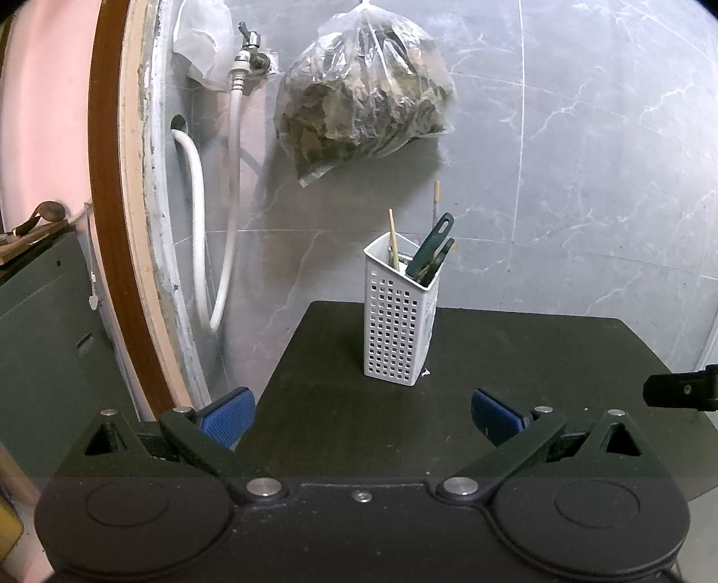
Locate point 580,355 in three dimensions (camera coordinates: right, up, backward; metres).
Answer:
(0.392, -0.091, -0.500)

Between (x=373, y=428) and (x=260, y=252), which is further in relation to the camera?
(x=260, y=252)

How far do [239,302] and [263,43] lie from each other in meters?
0.570

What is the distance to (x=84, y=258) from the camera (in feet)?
2.058

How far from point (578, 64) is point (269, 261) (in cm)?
77.1

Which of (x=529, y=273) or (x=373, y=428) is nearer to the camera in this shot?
(x=373, y=428)

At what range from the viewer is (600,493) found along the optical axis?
0.145 feet

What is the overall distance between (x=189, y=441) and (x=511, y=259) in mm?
650

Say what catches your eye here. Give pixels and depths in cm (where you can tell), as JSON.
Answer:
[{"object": "dark cabinet", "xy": [41, 341]}, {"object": "dark table", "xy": [516, 359], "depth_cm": 49.8}, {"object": "white perforated utensil holder", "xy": [397, 328], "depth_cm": 41.2}]

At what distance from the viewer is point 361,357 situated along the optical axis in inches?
19.81

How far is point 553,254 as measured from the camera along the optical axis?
0.593 meters

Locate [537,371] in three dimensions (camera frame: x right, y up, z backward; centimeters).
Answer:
(27.7, -10.5, -46.7)

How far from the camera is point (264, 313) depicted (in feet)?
2.406

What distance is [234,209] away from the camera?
0.589 m

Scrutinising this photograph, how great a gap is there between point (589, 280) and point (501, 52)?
0.503 m

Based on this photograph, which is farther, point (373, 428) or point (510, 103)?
point (510, 103)

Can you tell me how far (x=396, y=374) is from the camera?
44.0 centimetres

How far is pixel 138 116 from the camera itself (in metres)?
0.416
